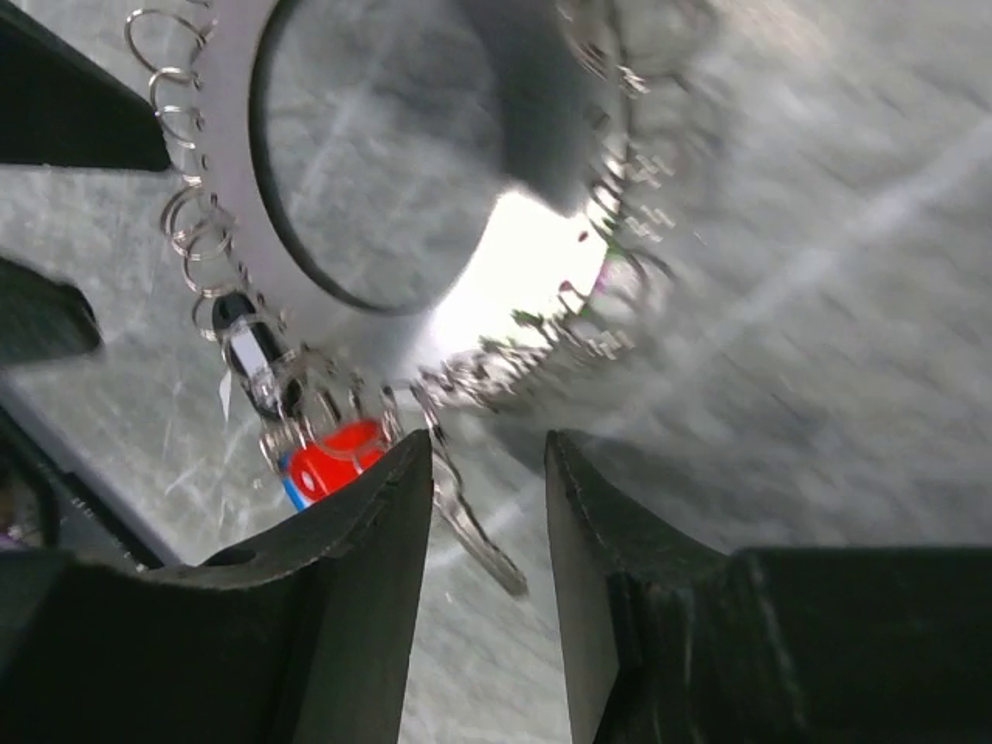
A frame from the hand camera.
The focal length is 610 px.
Distance, please: fingertips to the thin silvery key @ <467, 529>. Measure in cm.
Answer: Approx. 4.1cm.
